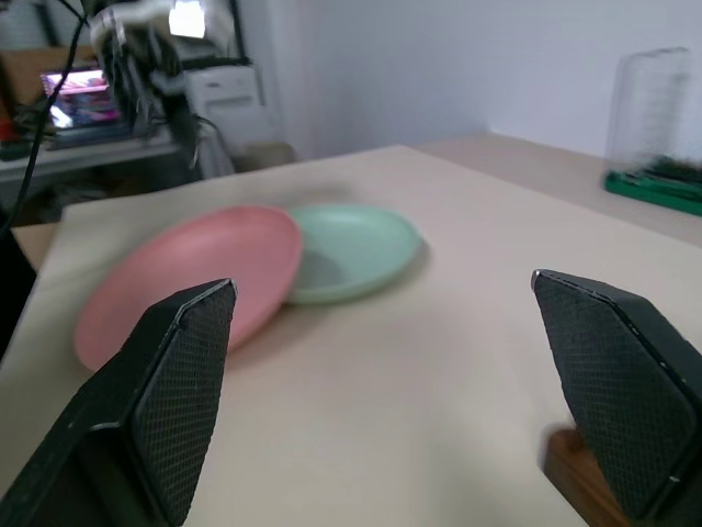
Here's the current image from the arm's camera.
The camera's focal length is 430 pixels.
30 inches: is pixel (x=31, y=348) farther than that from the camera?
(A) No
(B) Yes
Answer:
A
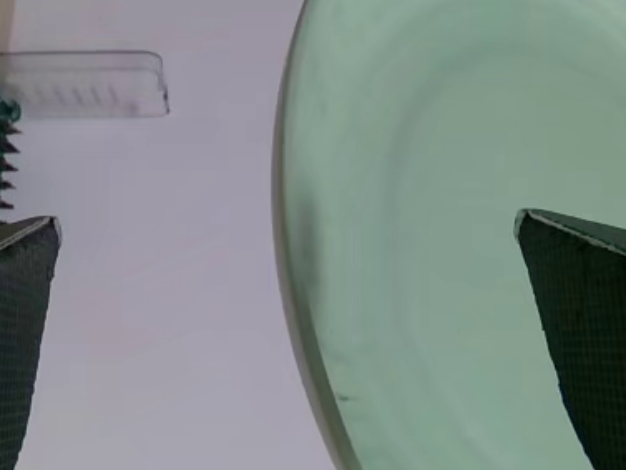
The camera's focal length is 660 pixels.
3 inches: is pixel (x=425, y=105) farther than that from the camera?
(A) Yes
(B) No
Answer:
A
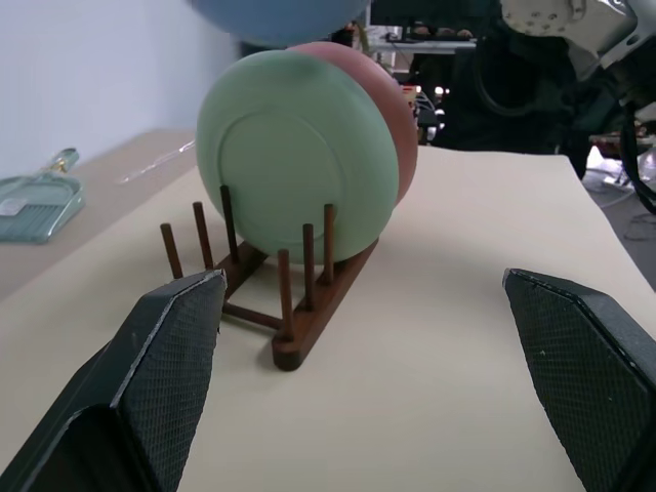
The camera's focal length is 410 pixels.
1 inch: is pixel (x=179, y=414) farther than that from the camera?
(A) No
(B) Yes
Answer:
B
